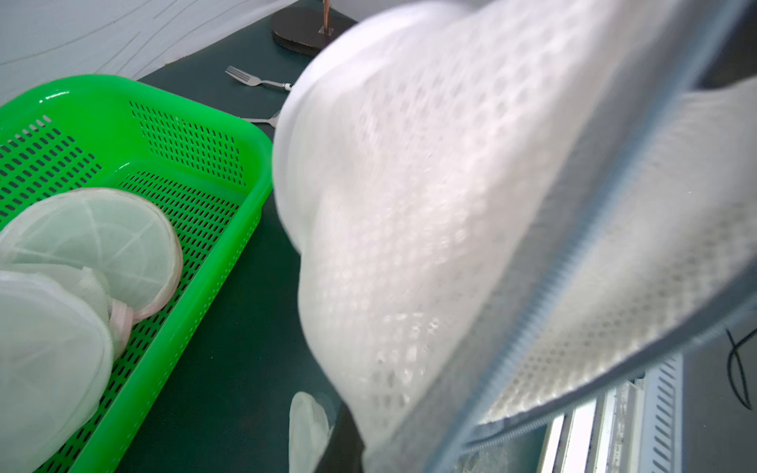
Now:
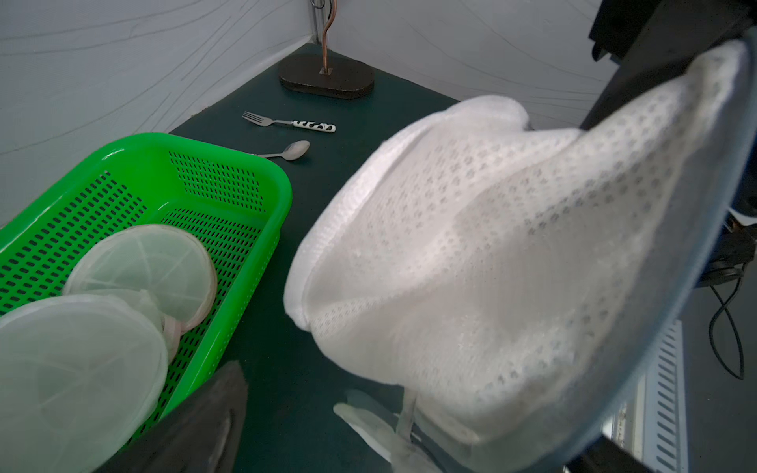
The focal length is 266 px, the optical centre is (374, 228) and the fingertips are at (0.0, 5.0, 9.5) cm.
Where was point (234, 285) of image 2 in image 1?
[203, 269]
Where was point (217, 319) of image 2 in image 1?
[179, 307]
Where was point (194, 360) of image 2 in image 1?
[147, 355]
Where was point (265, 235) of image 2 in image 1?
[244, 213]
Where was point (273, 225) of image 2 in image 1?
[254, 201]
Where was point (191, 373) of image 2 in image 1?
[143, 370]
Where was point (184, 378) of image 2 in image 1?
[134, 375]
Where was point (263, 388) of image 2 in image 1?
[231, 389]
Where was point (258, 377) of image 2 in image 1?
[227, 372]
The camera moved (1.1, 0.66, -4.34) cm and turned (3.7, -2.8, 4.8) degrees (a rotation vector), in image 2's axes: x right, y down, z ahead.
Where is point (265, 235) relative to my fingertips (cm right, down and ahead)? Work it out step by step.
Match in image 1: (244, 213)
Lens distortion: small
With the camera's turn undone = (244, 213) rotated by (-3.7, 2.8, -4.8) degrees = (260, 240)
Disparity in x = 260 - 265 = -5 px, too small to triangulate
Estimated depth: about 28.8 cm
Right of the camera = (x - centre x) * depth / focal length = (265 - 374) * 28.8 / 266 = -11.8 cm
Down from the camera = (y - centre y) * depth / focal length = (235 - 228) * 28.8 / 266 = 0.8 cm
Offset = (right, down, depth) - fingertips = (-11.8, 0.8, 28.8) - (0.0, 5.0, 9.5) = (-11.8, -4.2, 19.3) cm
Between the fingers? no
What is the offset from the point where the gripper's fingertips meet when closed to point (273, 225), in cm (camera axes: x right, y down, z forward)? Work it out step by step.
Match in image 1: (254, 201)
Lens distortion: small
With the camera's turn undone = (254, 201) rotated by (-3.7, 2.8, -4.8) degrees = (269, 228)
Disparity in x = 269 - 273 = -4 px, too small to triangulate
Estimated depth: about 29.3 cm
Right of the camera = (x - centre x) * depth / focal length = (273 - 374) * 29.3 / 266 = -11.1 cm
Down from the camera = (y - centre y) * depth / focal length = (225 - 228) * 29.3 / 266 = -0.3 cm
Offset = (right, down, depth) - fingertips = (-11.1, -0.3, 29.3) - (0.0, 5.0, 9.5) = (-11.1, -5.3, 19.8) cm
Between the fingers? no
